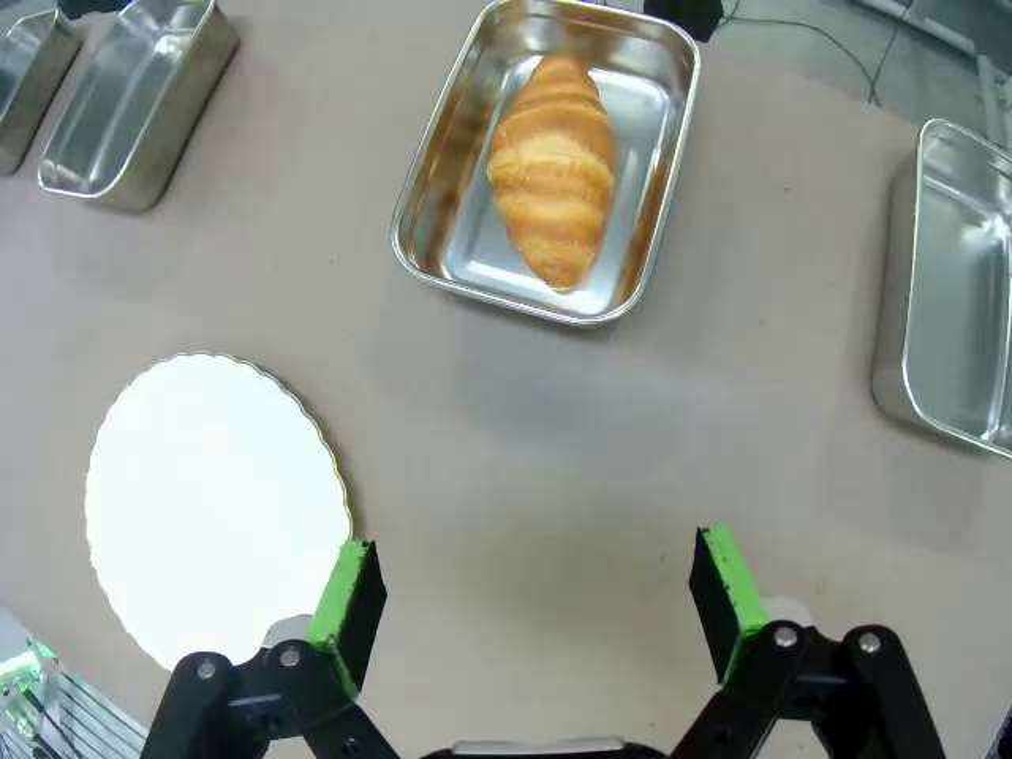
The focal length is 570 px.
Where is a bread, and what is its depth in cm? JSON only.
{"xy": [554, 141], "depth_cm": 26.9}
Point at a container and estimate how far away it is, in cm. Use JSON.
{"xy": [448, 233], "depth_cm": 31.7}
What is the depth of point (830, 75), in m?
1.173
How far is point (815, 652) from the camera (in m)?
0.087
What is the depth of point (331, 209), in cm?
33.7
